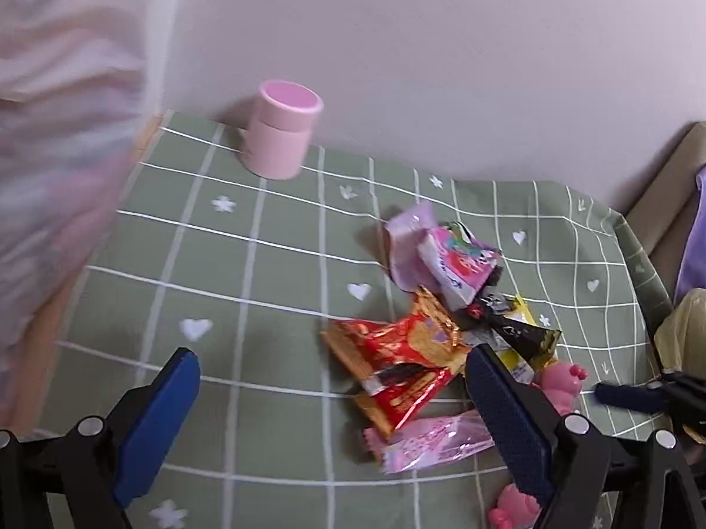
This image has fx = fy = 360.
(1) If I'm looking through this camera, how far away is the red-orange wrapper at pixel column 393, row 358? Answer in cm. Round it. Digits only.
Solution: 20
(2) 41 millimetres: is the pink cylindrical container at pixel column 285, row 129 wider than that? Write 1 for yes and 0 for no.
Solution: 1
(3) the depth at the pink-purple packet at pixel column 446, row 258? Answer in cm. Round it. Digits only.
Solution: 27
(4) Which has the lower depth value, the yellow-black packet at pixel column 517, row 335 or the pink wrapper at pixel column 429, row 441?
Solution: pink wrapper
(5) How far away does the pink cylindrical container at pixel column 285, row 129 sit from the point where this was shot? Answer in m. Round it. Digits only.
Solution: 0.26
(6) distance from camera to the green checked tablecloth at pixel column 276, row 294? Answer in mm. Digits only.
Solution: 234
